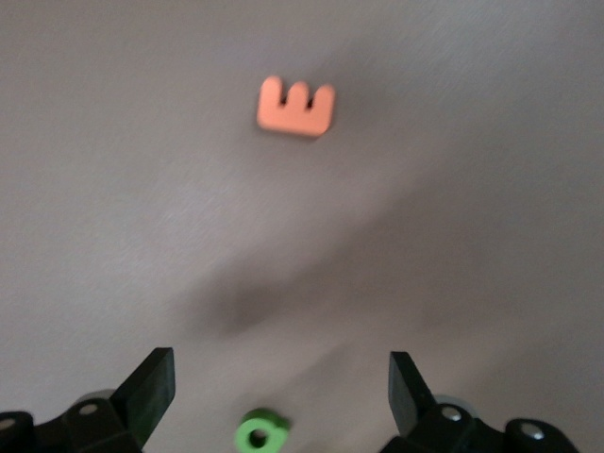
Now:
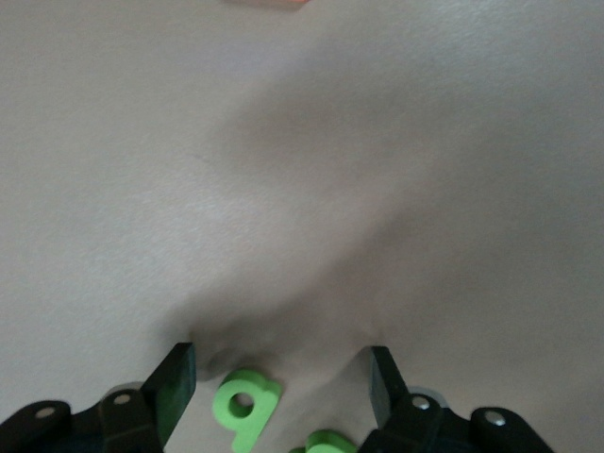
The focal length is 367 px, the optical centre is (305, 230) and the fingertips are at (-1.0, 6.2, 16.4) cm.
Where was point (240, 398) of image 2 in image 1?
[256, 433]
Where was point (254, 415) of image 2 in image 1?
[268, 446]
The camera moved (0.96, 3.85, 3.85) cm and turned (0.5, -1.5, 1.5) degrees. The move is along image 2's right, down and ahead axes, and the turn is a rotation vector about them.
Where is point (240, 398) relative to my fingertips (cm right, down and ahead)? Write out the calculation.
Same point in image 1: (256, 433)
Lens distortion: small
With the camera's turn undone = (256, 433) rotated by (-0.5, 1.5, -1.5) degrees = (271, 438)
Disparity in y = 438 - 398 = 40 px
Pixels from centre = 438 - 230 = 208 px
Depth = (focal length * move down - pixels from centre * move ahead) / disparity = (367 * 3.85 - 208 * 3.85) / 40 = (1412.95 - 800.8) / 40 = 612.15 / 40 = 15.3 cm
Right of the camera = (x - centre x) * depth / focal length = (240 - 305) * 15.3 / 367 = -2.7 cm
Down from the camera = (y - centre y) * depth / focal length = (398 - 230) * 15.3 / 367 = 7.0 cm
Offset = (right, down, depth) - fingertips = (-2.7, 7.0, 15.3) - (-1.0, 6.2, 16.4) = (-1.7, 0.8, -1.1) cm
Is that point where the fingertips would close? yes
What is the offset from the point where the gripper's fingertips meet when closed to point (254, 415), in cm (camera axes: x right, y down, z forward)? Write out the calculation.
Same point in image 1: (268, 446)
Lens distortion: small
With the camera's turn undone = (268, 446) rotated by (-0.5, 1.5, -1.5) degrees = (283, 451)
Disparity in y = 451 - 415 = 36 px
Pixels from centre = 451 - 230 = 221 px
Depth = (focal length * move down - pixels from centre * move ahead) / disparity = (367 * 3.85 - 221 * 3.85) / 36 = (1412.95 - 850.85) / 36 = 562.1 / 36 = 15.6 cm
Right of the camera = (x - centre x) * depth / focal length = (254 - 305) * 15.6 / 367 = -2.2 cm
Down from the camera = (y - centre y) * depth / focal length = (415 - 230) * 15.6 / 367 = 7.9 cm
Offset = (right, down, depth) - fingertips = (-2.2, 7.9, 15.6) - (-1.0, 6.2, 16.4) = (-1.2, 1.7, -0.8) cm
Is that point where the fingertips would close? maybe
